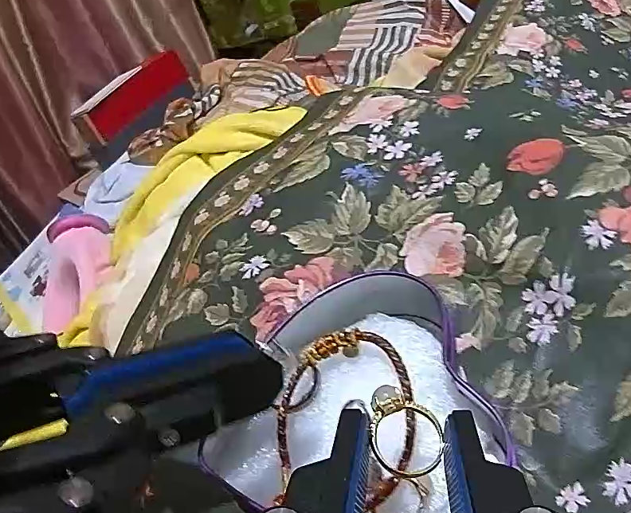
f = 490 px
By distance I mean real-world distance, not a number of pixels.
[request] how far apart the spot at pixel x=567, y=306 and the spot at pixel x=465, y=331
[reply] 1.7 inches
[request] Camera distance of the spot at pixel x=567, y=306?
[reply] 6.7 inches
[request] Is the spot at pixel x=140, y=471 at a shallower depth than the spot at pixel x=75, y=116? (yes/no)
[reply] yes
